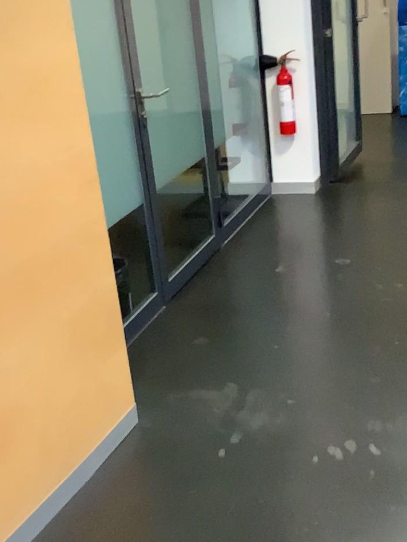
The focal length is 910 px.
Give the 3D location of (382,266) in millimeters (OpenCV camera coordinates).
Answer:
(924, -26, 4694)

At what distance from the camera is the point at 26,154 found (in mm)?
2676

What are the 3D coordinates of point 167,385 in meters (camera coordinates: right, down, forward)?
(-0.14, 0.46, 3.63)

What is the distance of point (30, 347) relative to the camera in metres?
2.70

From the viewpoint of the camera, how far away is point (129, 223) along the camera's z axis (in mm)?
4578

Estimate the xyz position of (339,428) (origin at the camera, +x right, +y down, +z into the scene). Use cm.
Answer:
(47, 55, 313)

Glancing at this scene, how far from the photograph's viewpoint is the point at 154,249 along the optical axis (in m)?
4.64

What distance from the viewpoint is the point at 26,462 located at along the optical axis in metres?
2.65

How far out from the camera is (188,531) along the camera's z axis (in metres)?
2.61

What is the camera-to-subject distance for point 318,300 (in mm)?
4331

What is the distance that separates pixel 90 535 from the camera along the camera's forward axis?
2627 mm

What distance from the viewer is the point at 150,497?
283 cm
